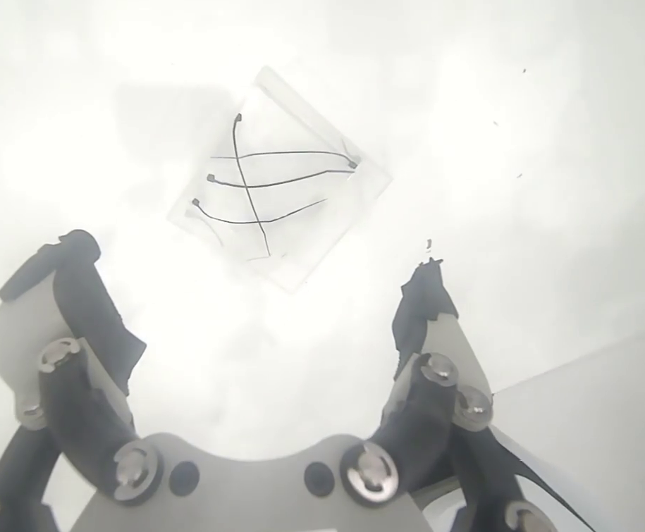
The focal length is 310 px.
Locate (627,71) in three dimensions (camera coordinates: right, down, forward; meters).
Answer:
(0.192, -0.128, 0.248)

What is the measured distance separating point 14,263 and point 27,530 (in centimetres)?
20.3

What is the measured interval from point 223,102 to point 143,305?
0.519 ft

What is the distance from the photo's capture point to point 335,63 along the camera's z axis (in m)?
0.19

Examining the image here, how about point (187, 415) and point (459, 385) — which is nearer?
point (459, 385)

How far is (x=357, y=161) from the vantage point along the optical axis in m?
0.22

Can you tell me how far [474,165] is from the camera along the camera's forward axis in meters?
0.25

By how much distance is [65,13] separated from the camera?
0.451 ft

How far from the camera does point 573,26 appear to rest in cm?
22.3

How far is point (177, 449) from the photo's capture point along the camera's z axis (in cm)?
6.1

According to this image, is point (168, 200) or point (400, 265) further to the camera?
point (400, 265)

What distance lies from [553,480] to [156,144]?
0.55m

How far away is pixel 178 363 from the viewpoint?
0.26 m

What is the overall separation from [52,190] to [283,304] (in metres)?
0.18

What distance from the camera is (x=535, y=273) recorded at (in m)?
0.31

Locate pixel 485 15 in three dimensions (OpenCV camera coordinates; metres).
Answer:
(0.091, -0.148, 0.204)

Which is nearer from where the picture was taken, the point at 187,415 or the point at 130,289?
the point at 130,289
